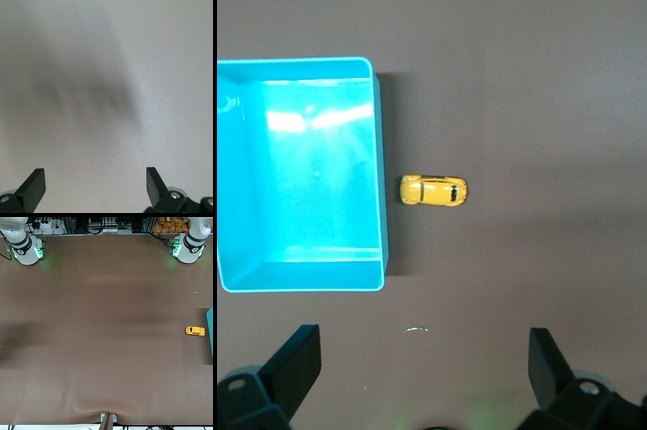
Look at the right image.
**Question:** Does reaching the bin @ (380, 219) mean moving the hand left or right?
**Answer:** left

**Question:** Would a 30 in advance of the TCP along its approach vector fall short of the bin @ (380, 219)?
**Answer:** no

